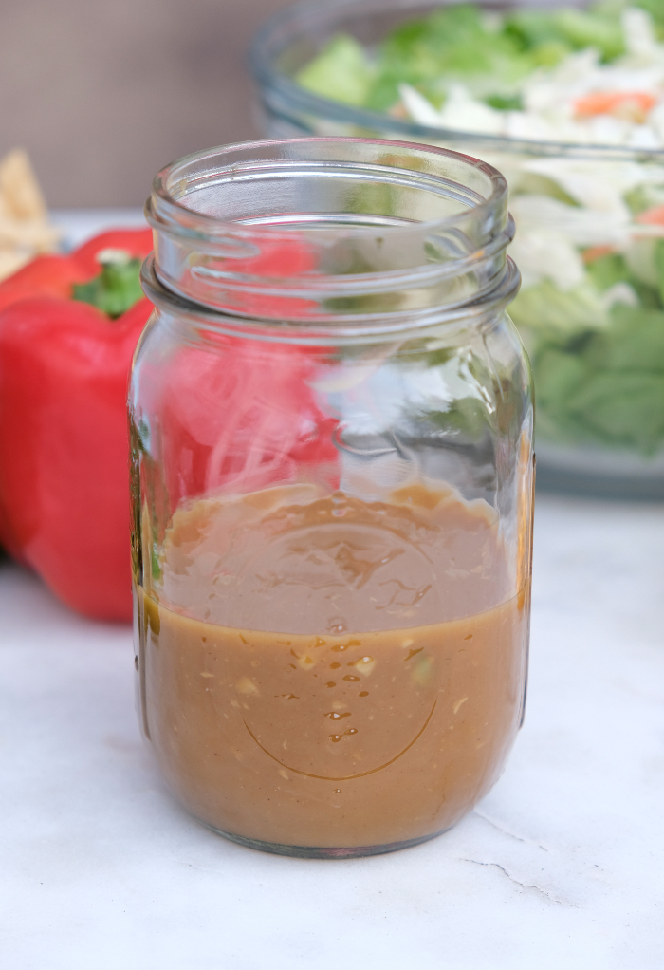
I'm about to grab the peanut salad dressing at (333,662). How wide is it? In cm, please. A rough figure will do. It measures about 8 cm.
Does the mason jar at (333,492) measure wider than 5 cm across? yes
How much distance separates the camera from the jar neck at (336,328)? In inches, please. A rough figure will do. Around 13 in.
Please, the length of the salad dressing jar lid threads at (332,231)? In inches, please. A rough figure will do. It's 3 in long.
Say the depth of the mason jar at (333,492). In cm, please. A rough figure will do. 36 cm or so.
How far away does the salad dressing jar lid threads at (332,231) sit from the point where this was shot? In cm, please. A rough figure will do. About 32 cm.
